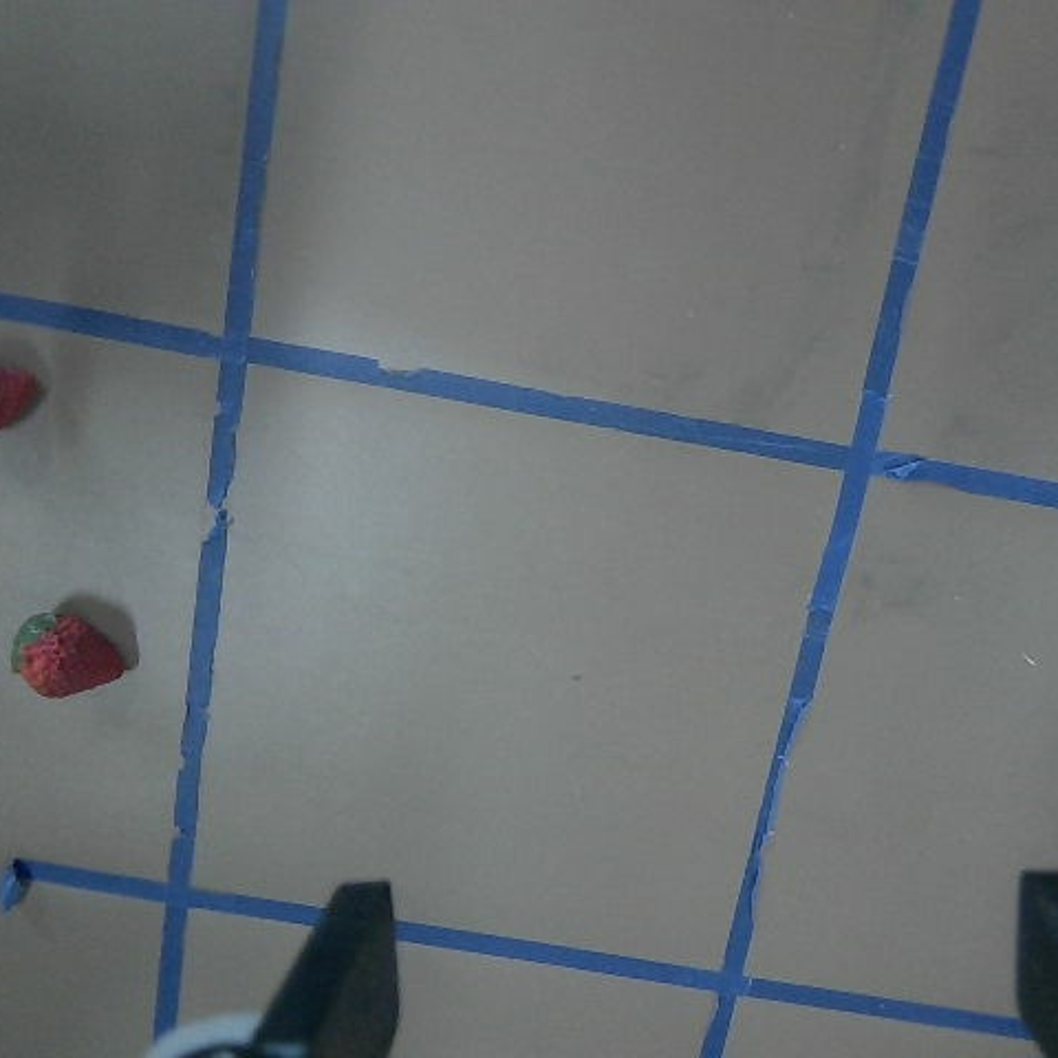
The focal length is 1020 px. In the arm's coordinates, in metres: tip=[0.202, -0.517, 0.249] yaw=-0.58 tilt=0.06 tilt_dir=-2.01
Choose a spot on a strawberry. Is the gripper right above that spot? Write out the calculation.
Strawberry: at (62, 660)
Going straight down, the gripper lands at: (653, 575)
Offset right in the picture ≈ -0.225 m
Offset up in the picture ≈ -0.022 m
Picture right, in the arm's axes = (cos(yaw), sin(yaw)) = (cos(-0.58), sin(-0.58)) = (0.836, -0.548)
Picture up, in the arm's axes = (-sin(yaw), cos(yaw)) = (0.548, 0.836)
Move = offset right * picture right + offset up * picture up = -0.225 * (0.836, -0.548) + (-0.022) * (0.548, 0.836) = (-0.200, 0.105) m
New position = tip + move = (0.202, -0.517) + (-0.200, 0.105) = (0.002, -0.412) m
Length of the move = sqrt((-0.200)^2 + 0.105^2) = 0.226 m
Lined up (within 0.02 m)? 0.226 >= 0.02, so no
